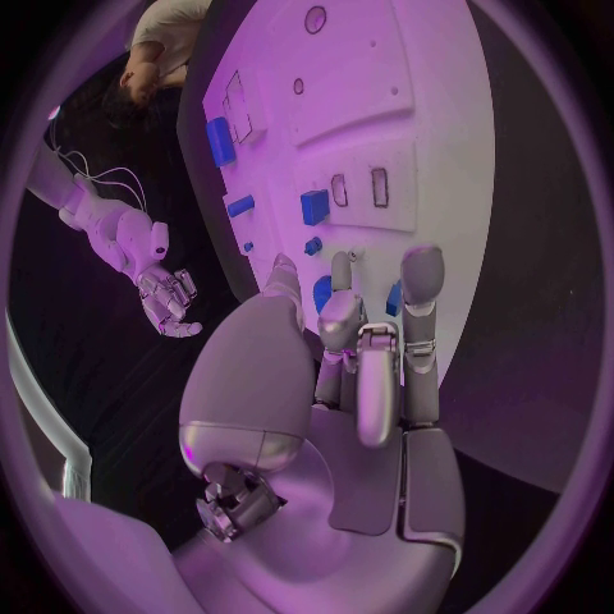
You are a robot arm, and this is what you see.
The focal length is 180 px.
(1) What's the distance to point x=377, y=168 from the camera position? In meters, please. Round it.
Solution: 0.10
(2) How far away does point x=160, y=384 sit from the point where this was shot? In meters, please. Round it.
Solution: 0.74
(3) Give me the depth of point x=413, y=214. In meters, please. Round it.
Solution: 0.10
(4) Can you measure point x=256, y=260 to point x=255, y=115? In meters, please. Round it.
Solution: 0.18
(5) How far back from the lens is point x=256, y=260? In meters, please. Round it.
Solution: 0.28
